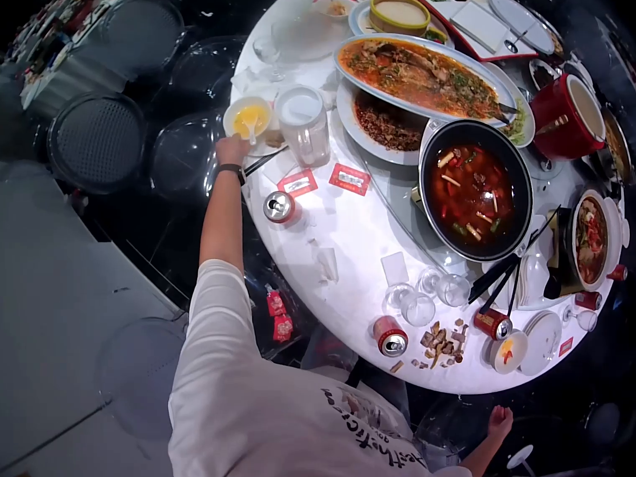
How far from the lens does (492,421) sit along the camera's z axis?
456 millimetres

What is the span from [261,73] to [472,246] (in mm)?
679

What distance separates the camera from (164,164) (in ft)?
3.493

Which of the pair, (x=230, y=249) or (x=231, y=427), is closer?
(x=231, y=427)

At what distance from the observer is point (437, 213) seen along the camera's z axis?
44.2 cm

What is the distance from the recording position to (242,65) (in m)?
0.613

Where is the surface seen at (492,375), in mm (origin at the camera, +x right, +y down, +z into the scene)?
(546, 411, 567)

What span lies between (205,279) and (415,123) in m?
0.542

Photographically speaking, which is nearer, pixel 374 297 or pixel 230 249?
pixel 230 249

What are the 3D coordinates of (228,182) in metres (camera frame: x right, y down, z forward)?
(-0.161, -0.103, 0.442)

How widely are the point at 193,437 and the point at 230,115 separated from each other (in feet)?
2.105

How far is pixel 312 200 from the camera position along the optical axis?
594 millimetres

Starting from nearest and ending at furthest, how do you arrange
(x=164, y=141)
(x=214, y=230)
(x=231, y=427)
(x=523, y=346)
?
(x=231, y=427), (x=214, y=230), (x=523, y=346), (x=164, y=141)

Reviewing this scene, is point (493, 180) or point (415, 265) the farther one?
point (415, 265)

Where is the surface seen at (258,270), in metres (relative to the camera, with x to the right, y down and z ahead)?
(-0.246, 0.132, 1.039)

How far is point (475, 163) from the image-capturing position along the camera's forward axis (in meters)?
0.438

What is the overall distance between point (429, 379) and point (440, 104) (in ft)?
2.233

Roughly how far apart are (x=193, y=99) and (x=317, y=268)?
1.191 metres

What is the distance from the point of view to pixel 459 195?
1.444ft

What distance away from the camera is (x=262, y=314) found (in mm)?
1106

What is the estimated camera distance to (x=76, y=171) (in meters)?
0.579

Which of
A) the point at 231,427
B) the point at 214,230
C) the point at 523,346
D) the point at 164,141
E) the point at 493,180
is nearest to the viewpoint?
the point at 231,427

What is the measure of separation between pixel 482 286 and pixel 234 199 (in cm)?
55.4
